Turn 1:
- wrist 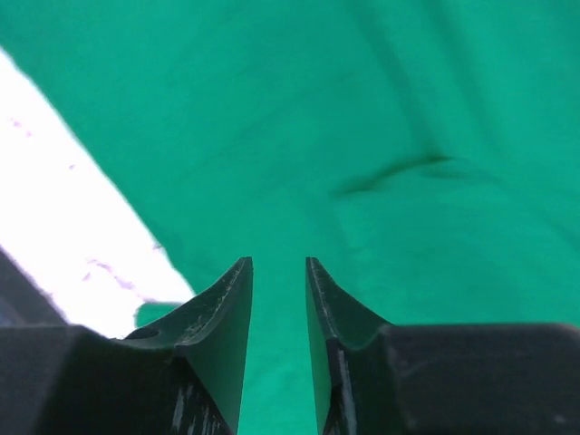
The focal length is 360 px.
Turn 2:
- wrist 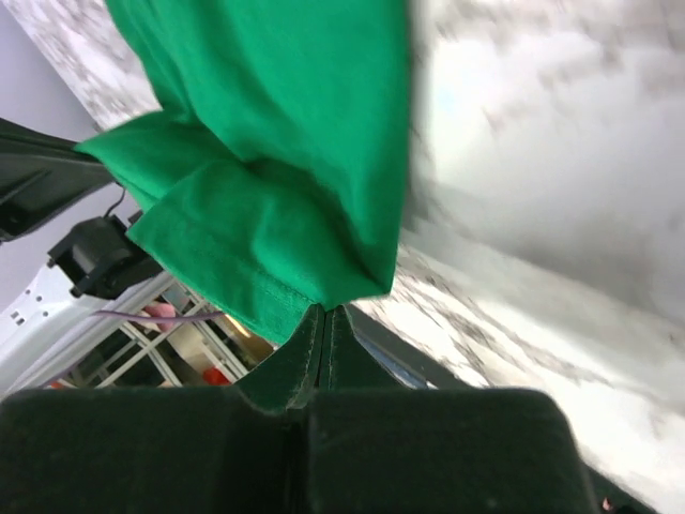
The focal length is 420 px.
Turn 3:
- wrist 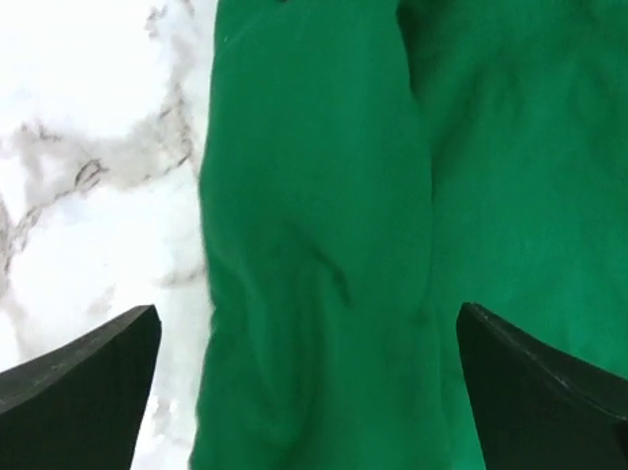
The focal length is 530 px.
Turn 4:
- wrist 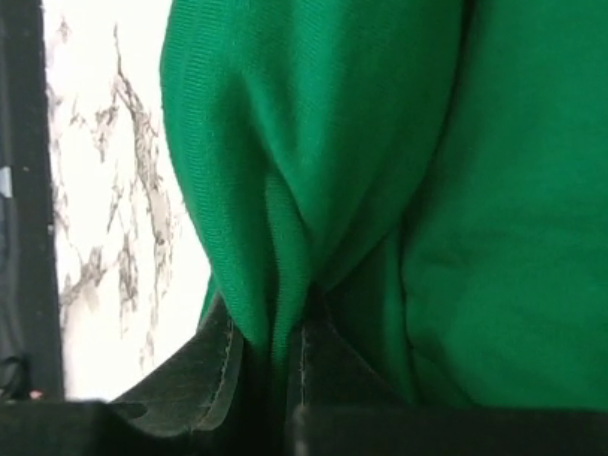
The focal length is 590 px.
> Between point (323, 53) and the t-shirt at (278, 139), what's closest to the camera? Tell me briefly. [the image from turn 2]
Point (323, 53) is in front.
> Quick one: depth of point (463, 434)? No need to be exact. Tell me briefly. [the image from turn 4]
3 cm, roughly.
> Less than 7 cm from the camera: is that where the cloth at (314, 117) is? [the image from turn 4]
No.
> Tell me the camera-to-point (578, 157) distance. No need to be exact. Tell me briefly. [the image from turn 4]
Somewhere near 11 cm.
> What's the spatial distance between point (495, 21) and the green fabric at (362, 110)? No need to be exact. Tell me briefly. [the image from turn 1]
The distance is about 8 cm.
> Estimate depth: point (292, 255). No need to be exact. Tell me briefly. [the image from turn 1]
About 25 cm from the camera.
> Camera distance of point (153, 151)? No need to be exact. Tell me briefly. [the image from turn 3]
I'd say 20 cm.
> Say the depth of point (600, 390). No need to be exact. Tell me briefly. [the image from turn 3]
Around 8 cm.
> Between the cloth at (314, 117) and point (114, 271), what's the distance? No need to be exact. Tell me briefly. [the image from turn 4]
Roughly 17 cm in a straight line.
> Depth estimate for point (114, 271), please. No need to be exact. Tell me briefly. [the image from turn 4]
Approximately 25 cm.
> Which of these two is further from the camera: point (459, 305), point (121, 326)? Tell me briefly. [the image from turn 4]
It's point (121, 326).
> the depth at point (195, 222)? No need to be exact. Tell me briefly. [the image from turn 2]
Estimated at 18 cm.
